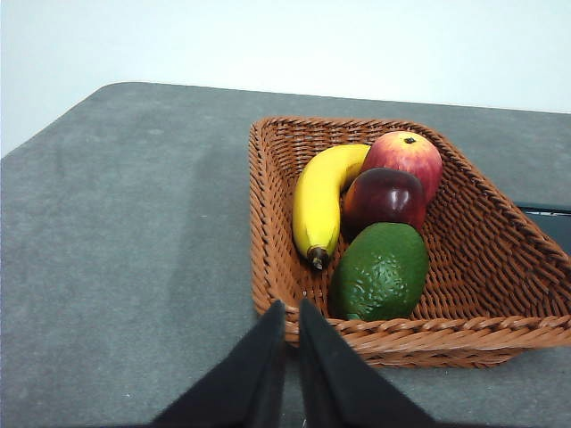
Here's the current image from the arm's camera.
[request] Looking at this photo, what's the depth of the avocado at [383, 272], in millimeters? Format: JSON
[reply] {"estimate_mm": 230}
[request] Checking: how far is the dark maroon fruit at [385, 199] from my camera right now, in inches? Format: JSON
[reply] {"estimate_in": 11.6}
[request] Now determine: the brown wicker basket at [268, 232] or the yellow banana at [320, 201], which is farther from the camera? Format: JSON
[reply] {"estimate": "yellow banana"}
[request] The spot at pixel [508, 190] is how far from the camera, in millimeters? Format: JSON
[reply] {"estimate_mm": 457}
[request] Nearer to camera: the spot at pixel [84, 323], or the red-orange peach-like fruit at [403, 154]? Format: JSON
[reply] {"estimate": "spot at pixel [84, 323]"}
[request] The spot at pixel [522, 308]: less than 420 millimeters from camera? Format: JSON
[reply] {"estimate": true}
